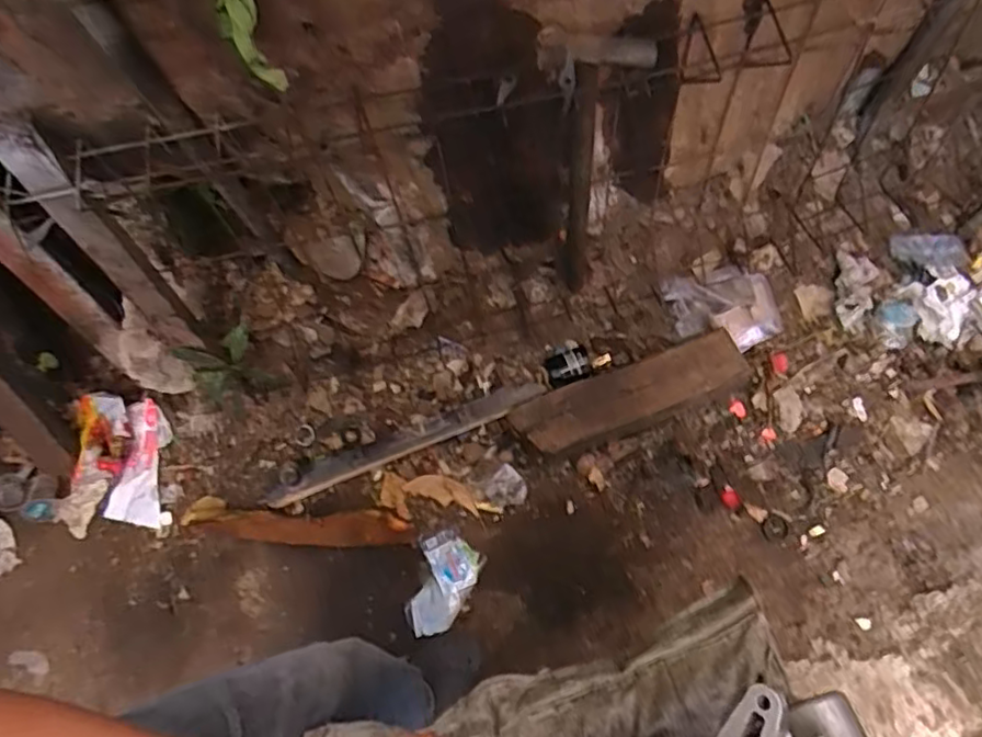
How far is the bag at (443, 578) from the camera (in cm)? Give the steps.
Edge pixels: (451, 529), (427, 637)
Real span ≈ 20.1 cm
Span in pixels = √((451 - 427)² + (637 - 529)²) = 111 px
Focal length ≈ 680 px
Distance from the camera = focal length × real span / span in pixels = 680 × 20.1 / 111 = 123.1 cm
